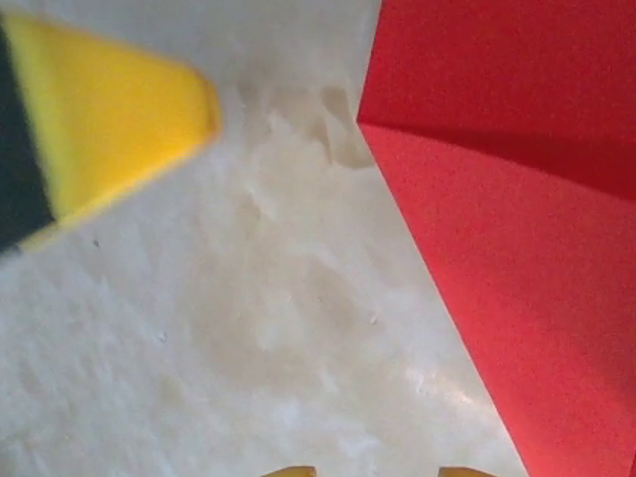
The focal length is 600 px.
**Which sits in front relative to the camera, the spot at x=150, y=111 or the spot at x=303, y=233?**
The spot at x=150, y=111.

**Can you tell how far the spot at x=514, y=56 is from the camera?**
131 millimetres.

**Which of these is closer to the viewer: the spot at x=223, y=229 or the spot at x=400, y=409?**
The spot at x=400, y=409.

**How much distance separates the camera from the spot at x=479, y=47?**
136 millimetres.

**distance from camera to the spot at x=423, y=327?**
153 millimetres.

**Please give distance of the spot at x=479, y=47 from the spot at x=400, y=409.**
95 millimetres.

